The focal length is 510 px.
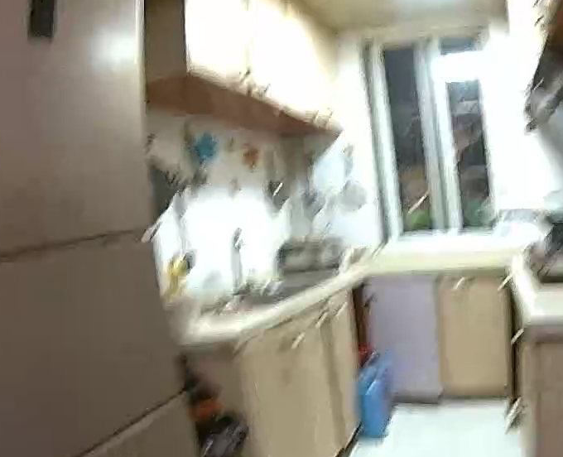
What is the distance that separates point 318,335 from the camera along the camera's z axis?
1996 millimetres

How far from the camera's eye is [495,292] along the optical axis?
2412mm

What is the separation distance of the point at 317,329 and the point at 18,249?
1419mm

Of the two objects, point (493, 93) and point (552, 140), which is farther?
point (493, 93)

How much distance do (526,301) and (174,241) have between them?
4.599 feet

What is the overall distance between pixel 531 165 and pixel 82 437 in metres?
2.80

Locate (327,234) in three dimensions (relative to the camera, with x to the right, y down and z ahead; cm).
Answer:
(28.6, 3.9, 321.8)

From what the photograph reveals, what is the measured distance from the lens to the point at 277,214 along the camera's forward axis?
121.07 inches

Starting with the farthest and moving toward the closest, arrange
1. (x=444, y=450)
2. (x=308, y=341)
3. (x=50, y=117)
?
1. (x=444, y=450)
2. (x=308, y=341)
3. (x=50, y=117)

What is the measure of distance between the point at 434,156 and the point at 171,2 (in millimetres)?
1988

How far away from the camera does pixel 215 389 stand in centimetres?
145.8

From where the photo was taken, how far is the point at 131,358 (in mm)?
926

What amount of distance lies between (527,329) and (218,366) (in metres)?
0.87

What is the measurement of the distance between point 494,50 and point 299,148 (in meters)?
1.38

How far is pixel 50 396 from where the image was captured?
740 millimetres

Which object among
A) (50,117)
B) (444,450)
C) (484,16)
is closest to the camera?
(50,117)

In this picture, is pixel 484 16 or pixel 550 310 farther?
pixel 484 16

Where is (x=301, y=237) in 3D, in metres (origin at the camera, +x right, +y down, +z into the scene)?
(0.126, 0.055, 3.200)

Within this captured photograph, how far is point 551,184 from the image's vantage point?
8.799 feet

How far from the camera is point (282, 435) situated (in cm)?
159.1

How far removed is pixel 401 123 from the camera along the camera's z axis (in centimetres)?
318.1

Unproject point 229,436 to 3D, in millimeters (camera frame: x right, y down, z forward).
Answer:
(-161, 588, 1382)

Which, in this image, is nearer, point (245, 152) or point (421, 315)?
point (421, 315)
